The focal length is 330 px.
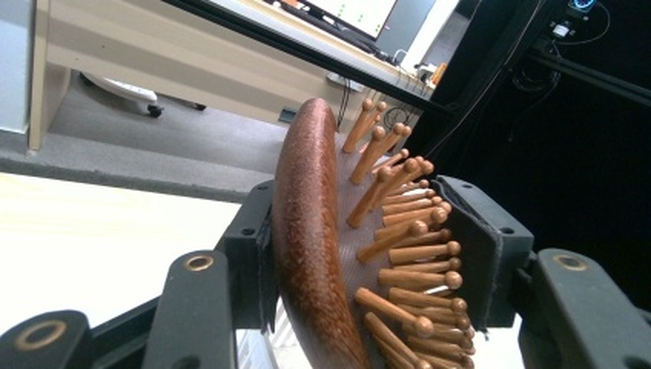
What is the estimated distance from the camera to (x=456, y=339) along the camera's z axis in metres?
0.078

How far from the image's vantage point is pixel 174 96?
3.968 feet

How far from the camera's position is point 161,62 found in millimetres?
1123

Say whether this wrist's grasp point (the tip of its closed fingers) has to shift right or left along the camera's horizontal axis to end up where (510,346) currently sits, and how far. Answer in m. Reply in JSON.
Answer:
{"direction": "right", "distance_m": 0.195}

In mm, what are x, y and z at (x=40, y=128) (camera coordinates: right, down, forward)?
(-949, -188, 1098)

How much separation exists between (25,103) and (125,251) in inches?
45.22

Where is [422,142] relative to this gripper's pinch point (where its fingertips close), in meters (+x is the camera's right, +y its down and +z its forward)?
(0.389, -0.183, 1.259)

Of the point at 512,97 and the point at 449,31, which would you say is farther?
the point at 449,31

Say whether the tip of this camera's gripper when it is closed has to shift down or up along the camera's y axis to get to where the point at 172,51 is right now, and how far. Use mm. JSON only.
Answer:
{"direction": "up", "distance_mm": 455}

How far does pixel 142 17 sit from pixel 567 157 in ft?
4.867

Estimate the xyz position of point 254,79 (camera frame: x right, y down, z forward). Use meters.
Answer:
(-0.274, -0.402, 1.266)

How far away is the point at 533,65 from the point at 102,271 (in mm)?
1443

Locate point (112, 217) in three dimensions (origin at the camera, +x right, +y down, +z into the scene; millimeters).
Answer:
(-183, 28, 284)

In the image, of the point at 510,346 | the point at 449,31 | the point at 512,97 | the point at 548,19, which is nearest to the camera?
the point at 510,346

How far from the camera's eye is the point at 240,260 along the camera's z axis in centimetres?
7.6

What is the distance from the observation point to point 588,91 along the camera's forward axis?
1.114 meters

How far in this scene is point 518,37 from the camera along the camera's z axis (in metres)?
1.146

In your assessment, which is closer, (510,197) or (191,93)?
(191,93)

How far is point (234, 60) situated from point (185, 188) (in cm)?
52.2

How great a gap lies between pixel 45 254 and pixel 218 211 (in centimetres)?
15.8

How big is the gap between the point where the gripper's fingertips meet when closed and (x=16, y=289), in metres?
0.215

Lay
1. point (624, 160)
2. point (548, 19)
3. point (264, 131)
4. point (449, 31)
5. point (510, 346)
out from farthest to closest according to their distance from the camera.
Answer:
point (449, 31) > point (264, 131) > point (548, 19) > point (624, 160) > point (510, 346)

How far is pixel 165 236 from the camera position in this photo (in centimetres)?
28.9

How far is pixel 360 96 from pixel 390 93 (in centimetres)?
33.0

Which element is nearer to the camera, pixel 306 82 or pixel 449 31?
pixel 306 82

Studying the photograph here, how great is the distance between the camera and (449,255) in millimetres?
89

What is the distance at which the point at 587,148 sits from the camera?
1110 mm
